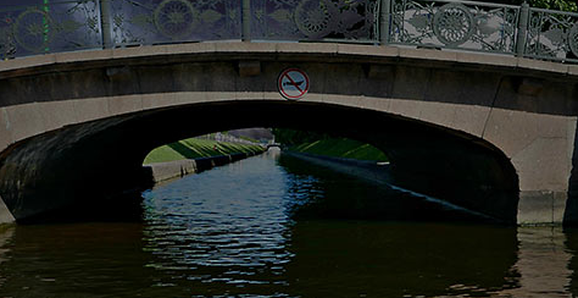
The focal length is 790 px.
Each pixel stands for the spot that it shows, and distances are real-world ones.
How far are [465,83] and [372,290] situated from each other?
24.1 feet

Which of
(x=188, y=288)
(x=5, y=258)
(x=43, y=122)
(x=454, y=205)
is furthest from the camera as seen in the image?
(x=454, y=205)

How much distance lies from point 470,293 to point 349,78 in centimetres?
701

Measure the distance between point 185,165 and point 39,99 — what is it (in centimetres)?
2803

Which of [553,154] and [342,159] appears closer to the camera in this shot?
[553,154]

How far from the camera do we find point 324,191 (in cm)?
2956

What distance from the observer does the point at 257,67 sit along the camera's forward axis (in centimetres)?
1574

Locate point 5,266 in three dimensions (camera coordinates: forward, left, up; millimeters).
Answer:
(11744, 4306, -1794)

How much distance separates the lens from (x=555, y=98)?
16.5 m

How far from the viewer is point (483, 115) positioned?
16.3m

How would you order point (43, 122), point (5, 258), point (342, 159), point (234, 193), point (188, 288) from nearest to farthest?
point (188, 288), point (5, 258), point (43, 122), point (234, 193), point (342, 159)

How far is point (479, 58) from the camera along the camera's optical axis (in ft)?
51.2

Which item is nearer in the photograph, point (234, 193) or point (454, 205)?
point (454, 205)

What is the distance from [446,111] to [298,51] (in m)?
3.34

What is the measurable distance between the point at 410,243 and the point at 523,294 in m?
4.75

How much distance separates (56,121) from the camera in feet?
51.1

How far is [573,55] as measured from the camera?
16383 millimetres

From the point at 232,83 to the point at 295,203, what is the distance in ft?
27.6

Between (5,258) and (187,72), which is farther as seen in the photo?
(187,72)

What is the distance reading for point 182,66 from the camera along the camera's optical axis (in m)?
15.8

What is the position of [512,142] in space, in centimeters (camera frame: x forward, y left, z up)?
(1636, -444, 14)

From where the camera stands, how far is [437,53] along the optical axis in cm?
1551

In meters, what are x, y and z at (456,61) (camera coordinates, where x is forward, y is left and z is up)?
(15.46, -3.16, 1.66)
